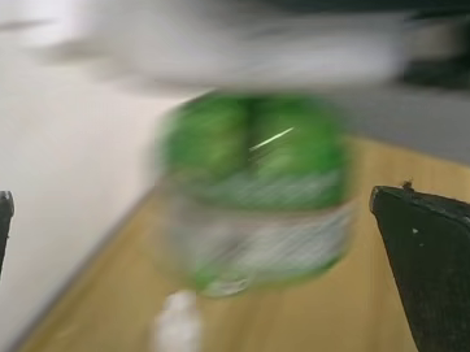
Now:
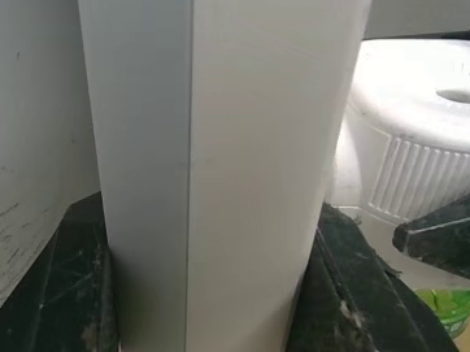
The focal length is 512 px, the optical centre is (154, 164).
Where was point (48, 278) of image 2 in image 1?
on the gripper
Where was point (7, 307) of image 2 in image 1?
on the gripper
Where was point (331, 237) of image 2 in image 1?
on the gripper
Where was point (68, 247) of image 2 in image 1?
on the gripper
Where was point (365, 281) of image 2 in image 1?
on the gripper
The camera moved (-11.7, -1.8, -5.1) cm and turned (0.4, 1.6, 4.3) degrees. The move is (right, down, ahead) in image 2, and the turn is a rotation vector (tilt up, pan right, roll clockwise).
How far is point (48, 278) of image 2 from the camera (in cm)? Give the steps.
In image 1: it moves with the camera, so can't triangulate
Estimated depth ≈ 6.7 cm
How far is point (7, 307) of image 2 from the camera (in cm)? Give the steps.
In image 1: it moves with the camera, so can't triangulate
Estimated depth ≈ 6.5 cm
